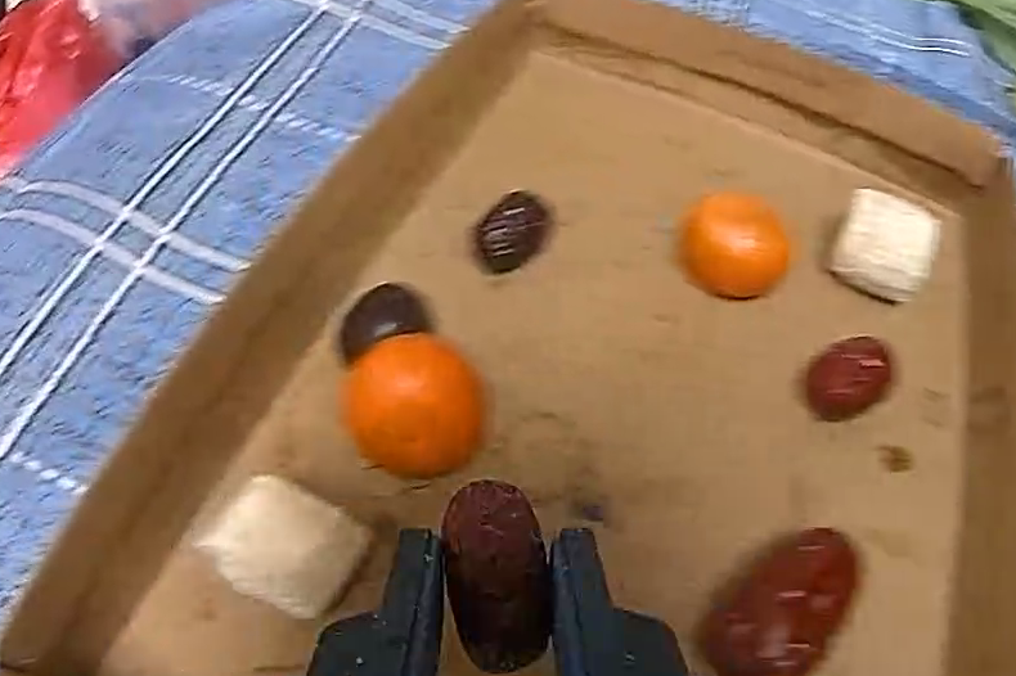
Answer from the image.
Query: Compared with the spot now at the image centre, does the cardboard tray at <759, 85> slip out of the picture earlier or later when the camera turns right?
Result: Later.
Query: If the photo is rotated 180 degrees, on which side of the orange at <414, 402> does the large red date at <785, 608> appear, right or left?
Result: Left.
Query: Suppose the cardboard tray at <759, 85> gets nudged to the right in the picture; would it end up more centred?
Result: No.
Query: If this picture were rotated 180 degrees, would the white block at <286, 544> end up to the left or right of the large red date at <785, 608>?
Result: Right.
